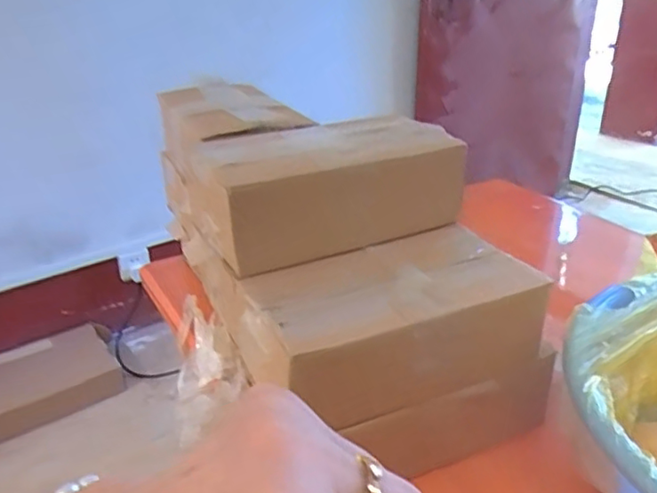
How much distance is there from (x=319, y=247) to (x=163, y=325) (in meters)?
1.473

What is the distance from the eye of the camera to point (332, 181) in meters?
0.433

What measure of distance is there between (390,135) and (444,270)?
0.408 ft

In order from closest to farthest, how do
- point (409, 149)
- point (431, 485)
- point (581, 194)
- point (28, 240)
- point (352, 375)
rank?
point (352, 375)
point (431, 485)
point (409, 149)
point (28, 240)
point (581, 194)

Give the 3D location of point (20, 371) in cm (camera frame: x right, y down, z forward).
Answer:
(-81.1, 32.9, 160.3)

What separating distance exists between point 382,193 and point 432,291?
0.088m

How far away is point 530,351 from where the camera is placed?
0.448m

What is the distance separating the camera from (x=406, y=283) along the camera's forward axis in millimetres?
435

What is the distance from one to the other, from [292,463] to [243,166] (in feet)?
1.000

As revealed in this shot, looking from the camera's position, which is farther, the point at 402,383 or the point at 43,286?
the point at 43,286

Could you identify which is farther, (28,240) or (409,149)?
(28,240)

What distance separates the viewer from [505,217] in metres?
0.973

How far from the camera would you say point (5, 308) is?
1545 mm

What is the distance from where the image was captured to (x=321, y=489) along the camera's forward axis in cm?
15.4

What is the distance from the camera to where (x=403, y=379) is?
40.1 centimetres

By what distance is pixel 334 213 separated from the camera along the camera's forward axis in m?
0.450

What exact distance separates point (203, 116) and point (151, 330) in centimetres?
139.7

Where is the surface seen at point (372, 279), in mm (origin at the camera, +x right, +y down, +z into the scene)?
(33, 24, 438)

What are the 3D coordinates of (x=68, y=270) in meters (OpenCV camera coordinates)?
(-0.699, 0.063, 1.639)

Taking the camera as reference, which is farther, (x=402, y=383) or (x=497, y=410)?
(x=497, y=410)

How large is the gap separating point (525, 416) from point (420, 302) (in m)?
0.145

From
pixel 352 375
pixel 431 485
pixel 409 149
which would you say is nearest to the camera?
pixel 352 375

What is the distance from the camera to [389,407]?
40.7cm
